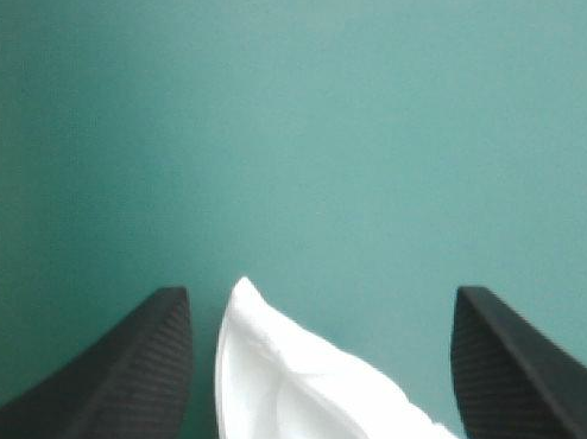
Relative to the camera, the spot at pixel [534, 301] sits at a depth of 0.212 meters.
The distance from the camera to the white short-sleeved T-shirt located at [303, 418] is 0.188 meters.
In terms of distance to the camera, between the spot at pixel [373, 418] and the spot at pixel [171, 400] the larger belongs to the spot at pixel [373, 418].
